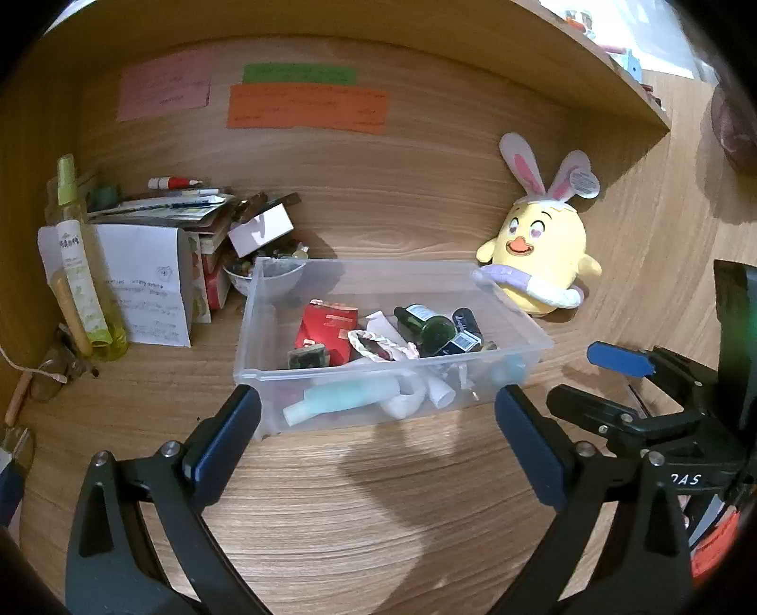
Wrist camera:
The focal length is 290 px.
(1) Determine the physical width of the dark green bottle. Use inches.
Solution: 2.2 inches.
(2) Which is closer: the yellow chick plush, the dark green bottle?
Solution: The dark green bottle.
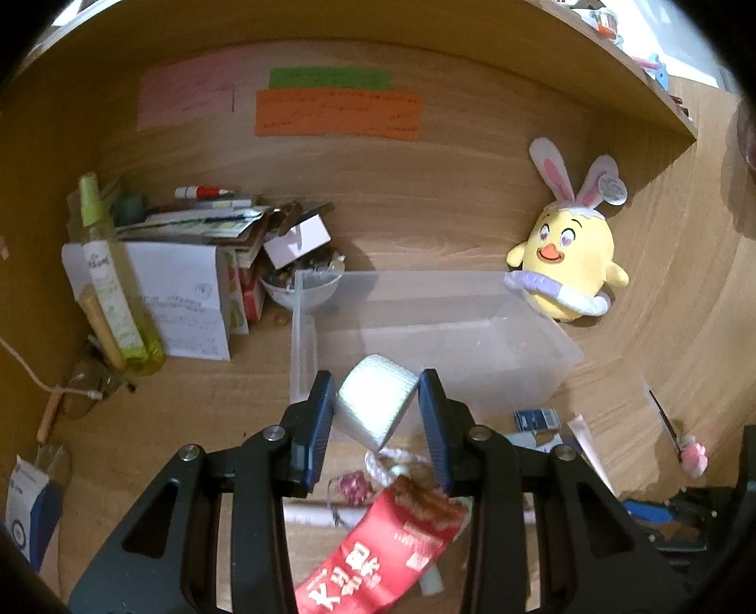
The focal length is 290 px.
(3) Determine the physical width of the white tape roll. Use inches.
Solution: 1.0 inches.
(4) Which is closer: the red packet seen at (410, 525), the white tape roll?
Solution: The white tape roll.
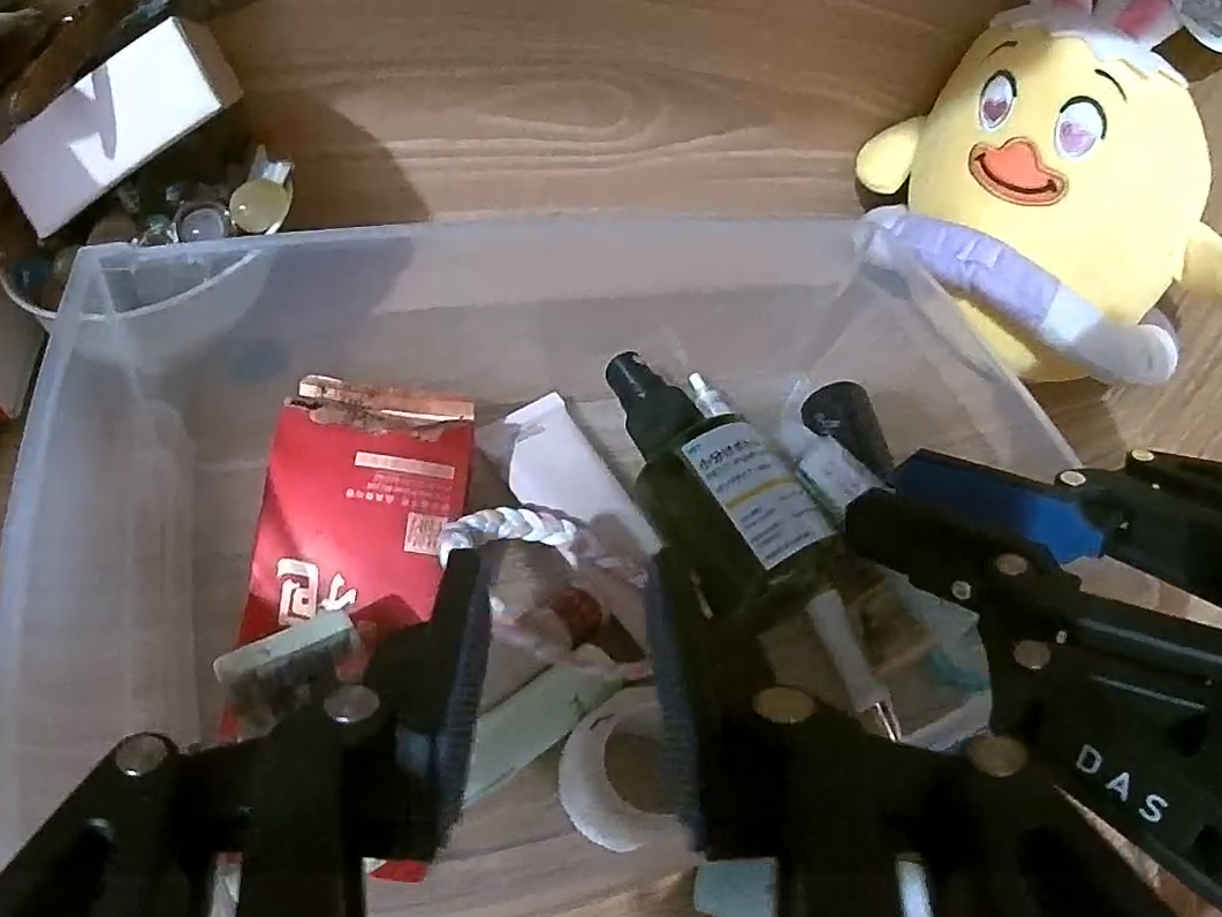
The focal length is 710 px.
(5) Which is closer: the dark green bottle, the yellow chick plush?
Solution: The dark green bottle.
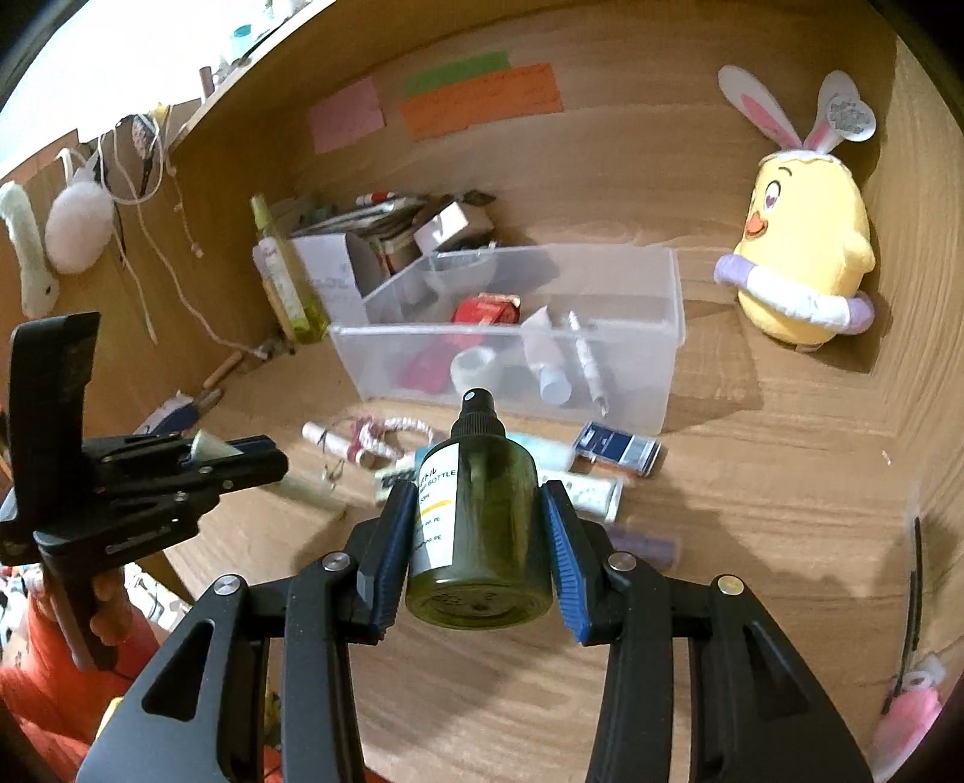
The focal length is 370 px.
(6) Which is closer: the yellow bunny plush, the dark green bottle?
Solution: The dark green bottle.
